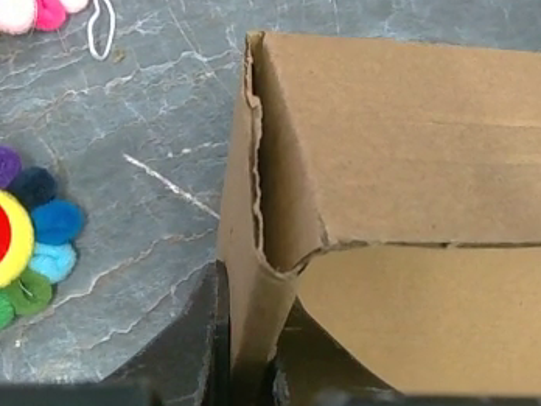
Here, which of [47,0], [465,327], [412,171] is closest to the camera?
[412,171]

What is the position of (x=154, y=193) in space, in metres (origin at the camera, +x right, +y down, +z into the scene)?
(-0.049, -0.004, 0.258)

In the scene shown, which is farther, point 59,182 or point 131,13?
point 131,13

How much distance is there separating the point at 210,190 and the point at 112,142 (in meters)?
0.047

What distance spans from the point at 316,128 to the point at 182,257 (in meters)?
0.167

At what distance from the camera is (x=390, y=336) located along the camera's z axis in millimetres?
189

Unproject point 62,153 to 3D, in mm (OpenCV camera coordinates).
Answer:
(-88, -21, 255)

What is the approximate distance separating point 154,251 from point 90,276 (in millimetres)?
27

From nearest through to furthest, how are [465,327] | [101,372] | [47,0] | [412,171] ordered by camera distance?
[412,171] → [465,327] → [101,372] → [47,0]

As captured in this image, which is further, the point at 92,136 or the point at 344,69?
the point at 92,136

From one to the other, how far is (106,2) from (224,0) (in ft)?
0.178

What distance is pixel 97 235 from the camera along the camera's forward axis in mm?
249

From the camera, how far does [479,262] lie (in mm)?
188

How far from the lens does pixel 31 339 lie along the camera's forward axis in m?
0.236

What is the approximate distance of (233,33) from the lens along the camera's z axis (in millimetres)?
281

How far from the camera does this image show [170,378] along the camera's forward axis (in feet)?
0.264

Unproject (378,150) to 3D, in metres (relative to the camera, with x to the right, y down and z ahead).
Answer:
(0.016, -0.008, 0.094)

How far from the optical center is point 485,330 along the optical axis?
0.636 feet

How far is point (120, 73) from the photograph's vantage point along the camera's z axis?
26.8 centimetres

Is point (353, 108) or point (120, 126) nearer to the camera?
point (353, 108)

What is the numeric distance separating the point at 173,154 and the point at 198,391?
19.6 cm

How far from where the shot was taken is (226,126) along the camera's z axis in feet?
0.887

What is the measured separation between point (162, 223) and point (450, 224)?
0.183 meters
